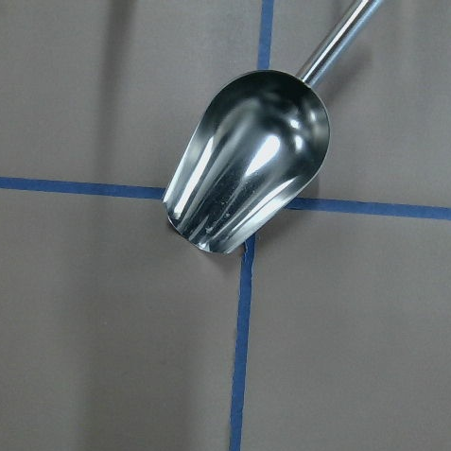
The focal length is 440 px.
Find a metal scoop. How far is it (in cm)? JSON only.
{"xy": [256, 148], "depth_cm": 34.1}
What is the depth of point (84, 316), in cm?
36.3
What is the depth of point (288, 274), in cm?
35.5
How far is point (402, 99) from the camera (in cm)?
36.2
